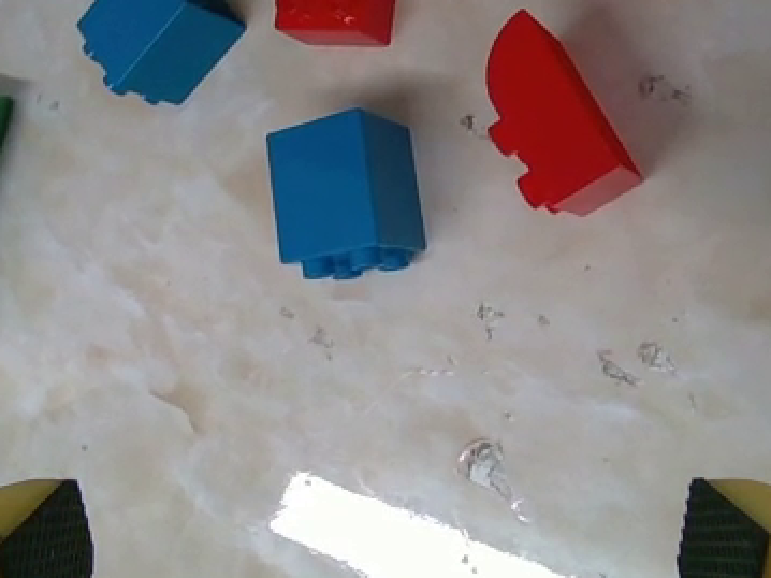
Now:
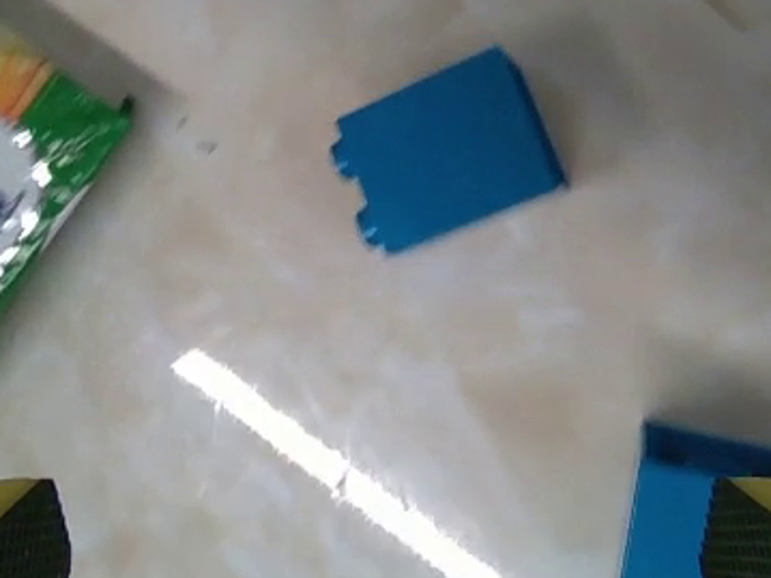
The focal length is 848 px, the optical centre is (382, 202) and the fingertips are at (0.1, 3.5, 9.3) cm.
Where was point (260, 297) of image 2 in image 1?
[100, 185]
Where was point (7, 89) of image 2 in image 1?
out of view
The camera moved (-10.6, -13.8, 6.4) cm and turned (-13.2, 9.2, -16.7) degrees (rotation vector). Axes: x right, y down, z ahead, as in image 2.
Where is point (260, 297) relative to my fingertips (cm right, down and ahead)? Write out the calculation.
Match in image 1: (100, 185)
Lens distortion: small
With the camera's turn undone = (100, 185) rotated by (13.2, -9.2, 16.7) degrees = (-27, -134)
Disparity in y = -134 − 297 = -431 px
Pixels from centre = -134 − 202 = -336 px
Depth = (focal length × move down − pixels from centre × move ahead) / disparity = (848 × (-13.8) − (-336) × 6.4) / (-431) = (-11702.4 − (-2150.4)) / (-431) = -9552 / (-431) = 22.2 cm
Right of the camera = (x − centre x) × depth / focal length = (260 − 382) × 22.2 / 848 = -3.2 cm
Down from the camera = (y − centre y) × depth / focal length = (297 − 202) × 22.2 / 848 = 2.5 cm
Offset = (right, down, depth) − fingertips = (-3.2, 2.5, 22.2) − (0.1, 3.5, 9.3) = (-3.3, -1.0, 12.9) cm
Between the fingers? no
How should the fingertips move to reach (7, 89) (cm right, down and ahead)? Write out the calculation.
Match in image 1: out of view, so can't triangulate
Depth by eye ≈ 21.6 cm
Right of the camera = (x − centre x) × depth / focal length = (7 − 382) × 21.6 / 848 = -9.6 cm
Down from the camera = (y − centre y) × depth / focal length = (89 − 202) × 21.6 / 848 = -2.9 cm
Offset = (right, down, depth) − fingertips = (-9.6, -2.9, 21.6) − (0.1, 3.5, 9.3) = (-9.7, -6.4, 12.3) cm
Between the fingers? no
